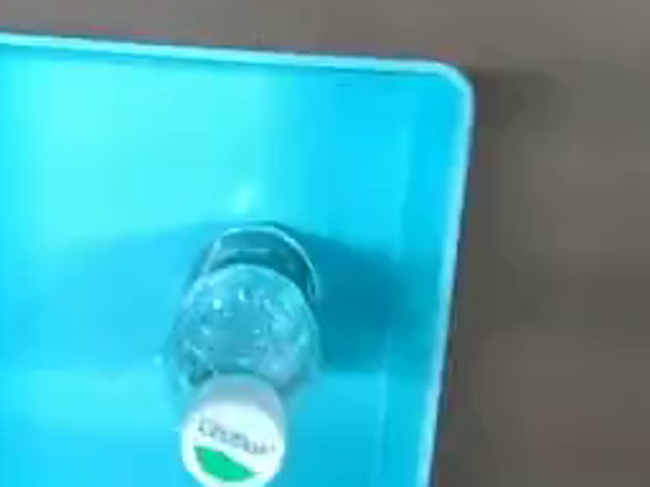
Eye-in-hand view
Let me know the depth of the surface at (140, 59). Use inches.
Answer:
17.5 in
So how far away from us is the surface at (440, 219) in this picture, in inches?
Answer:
14.5 in
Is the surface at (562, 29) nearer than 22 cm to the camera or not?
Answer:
no
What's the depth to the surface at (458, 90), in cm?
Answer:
34.9 cm
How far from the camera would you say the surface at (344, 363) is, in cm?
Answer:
48.1 cm
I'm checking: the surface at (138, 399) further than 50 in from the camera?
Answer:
no
